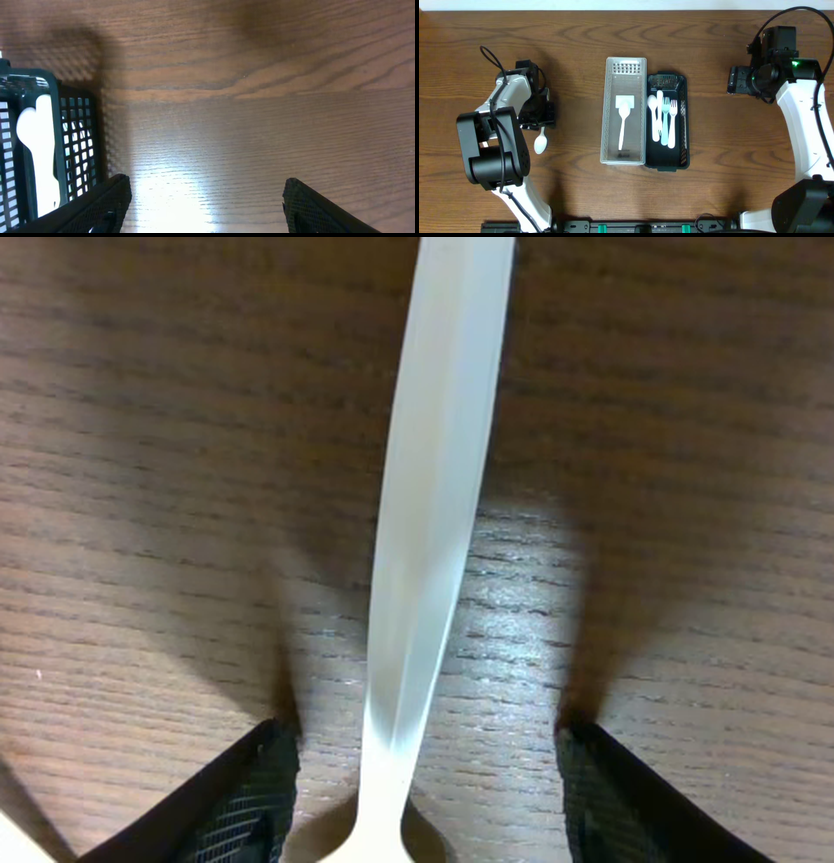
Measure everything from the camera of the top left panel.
Q: Depth estimate for the basket at (77, 135), please.
A: ~219 millimetres
Q: What side-to-side motion aligns the claw with the basket at (77, 135)?
A: left 135 millimetres
